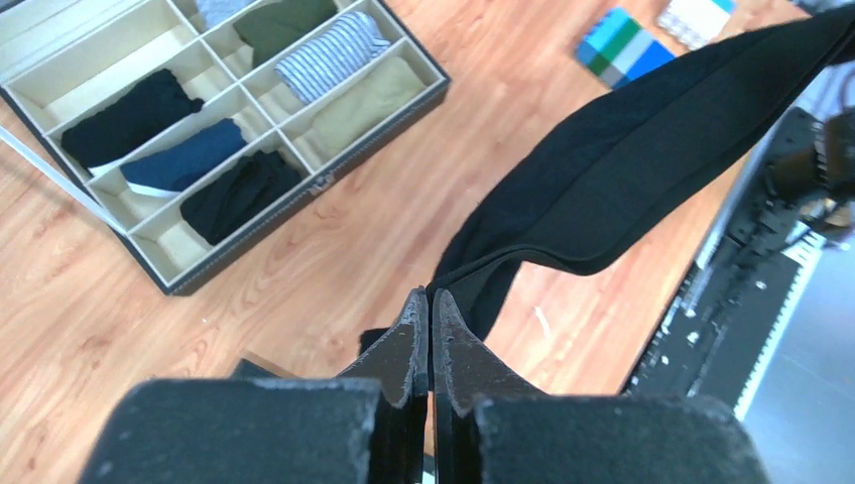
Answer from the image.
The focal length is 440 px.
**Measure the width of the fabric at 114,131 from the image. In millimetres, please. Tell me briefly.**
The real-world width of the fabric at 114,131 is close to 45 mm.

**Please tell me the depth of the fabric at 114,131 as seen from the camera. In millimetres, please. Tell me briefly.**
The fabric at 114,131 is at a depth of 386 mm.

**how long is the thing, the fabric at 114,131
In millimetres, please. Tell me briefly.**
The object referred to as the fabric at 114,131 is roughly 116 mm long.

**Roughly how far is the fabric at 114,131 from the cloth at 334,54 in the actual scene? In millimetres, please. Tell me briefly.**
The straight-line distance between the fabric at 114,131 and the cloth at 334,54 is 210 mm.

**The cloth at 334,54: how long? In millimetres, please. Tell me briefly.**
A ruler laid along the cloth at 334,54 would read about 105 mm.

